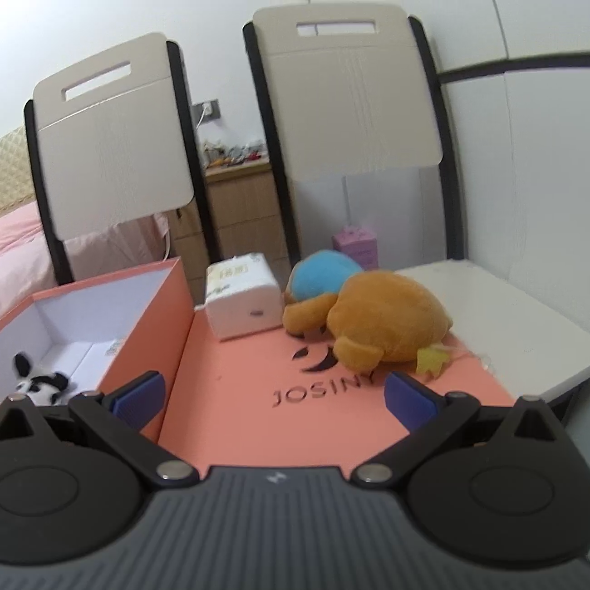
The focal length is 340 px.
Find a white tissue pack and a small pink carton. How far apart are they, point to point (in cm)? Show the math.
White tissue pack: pixel (242, 299), depth ≈ 38.3 cm
Small pink carton: pixel (355, 240), depth ≈ 121.7 cm
Gap in the image plane ≈ 39.1 cm
Depth gap = 121.7 − 38.3 = 83.4 cm
Straight-line distance = √(gap in the image plane² + depth gap²) = √(39.1² + 83.4²) = 92.1 cm
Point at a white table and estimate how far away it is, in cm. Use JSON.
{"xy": [523, 327], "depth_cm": 34.8}
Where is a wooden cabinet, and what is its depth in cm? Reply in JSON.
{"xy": [237, 218], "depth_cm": 101.9}
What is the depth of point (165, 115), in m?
0.493
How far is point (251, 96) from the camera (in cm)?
124.0
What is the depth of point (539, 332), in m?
0.328
